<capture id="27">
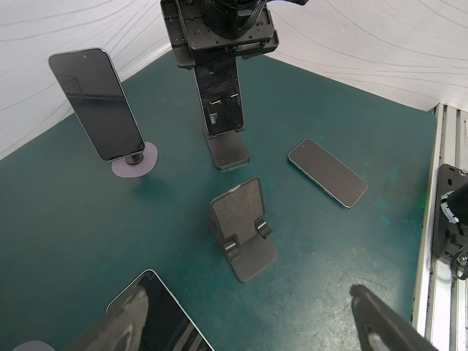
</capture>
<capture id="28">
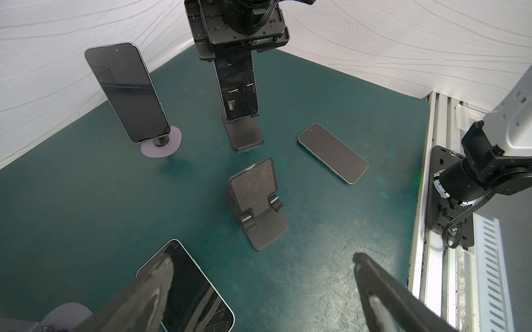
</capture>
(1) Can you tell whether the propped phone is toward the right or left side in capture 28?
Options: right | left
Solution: left
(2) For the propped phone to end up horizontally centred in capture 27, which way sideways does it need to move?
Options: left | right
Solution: right
